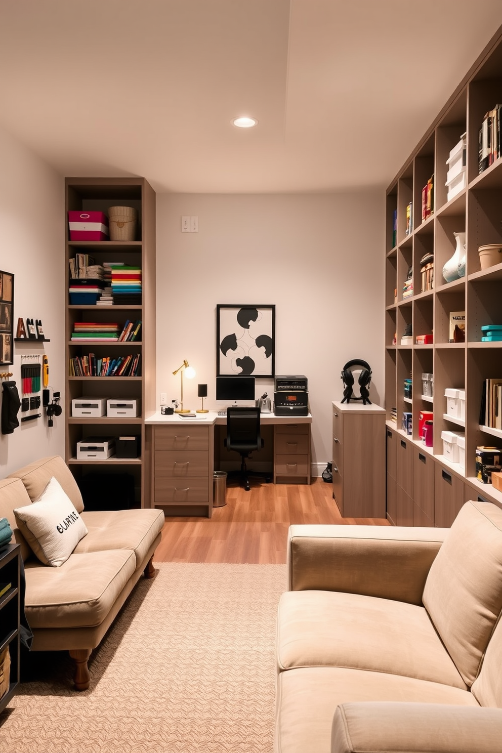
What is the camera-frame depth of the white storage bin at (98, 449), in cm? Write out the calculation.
Edge pixels: (76, 448), (114, 448)
Real size parallel to the image plane ~ 33.4 cm
Size in the image = 114 - 76 = 38 px
Focal length ~ 520 px
Distance from the camera = focal length * real size / size in the image = 520 * 33.4 / 38 = 457.1 cm
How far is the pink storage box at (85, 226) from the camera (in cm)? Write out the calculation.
Edge pixels: (68, 226), (108, 226)
Real size parallel to the image plane ~ 34.3 cm
Size in the image = 108 - 68 = 40 px
Distance from the camera = focal length * real size / size in the image = 520 * 34.3 / 40 = 445.9 cm
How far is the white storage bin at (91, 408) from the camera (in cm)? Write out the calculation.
Edge pixels: (71, 407), (106, 407)
Real size parallel to the image plane ~ 30.1 cm
Size in the image = 106 - 71 = 35 px
Distance from the camera = focal length * real size / size in the image = 520 * 30.1 / 35 = 447.2 cm
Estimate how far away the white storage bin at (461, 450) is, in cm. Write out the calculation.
Edge pixels: (461, 434), (461, 468)
Real size parallel to the image plane ~ 17.9 cm
Size in the image = 468 - 434 = 34 px
Distance from the camera = focal length * real size / size in the image = 520 * 17.9 / 34 = 273.8 cm
